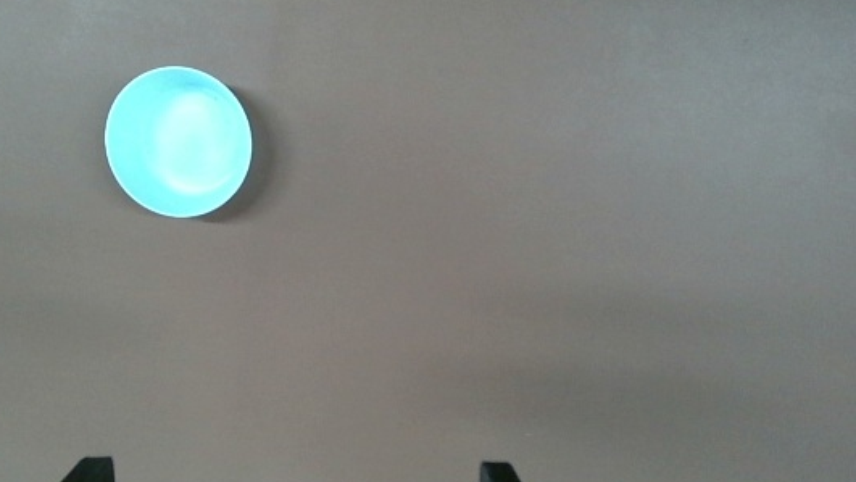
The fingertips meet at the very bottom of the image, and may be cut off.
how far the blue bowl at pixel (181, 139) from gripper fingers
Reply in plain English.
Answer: From the fingertips, the distance to the blue bowl at pixel (181, 139) comes to 42.1 centimeters.
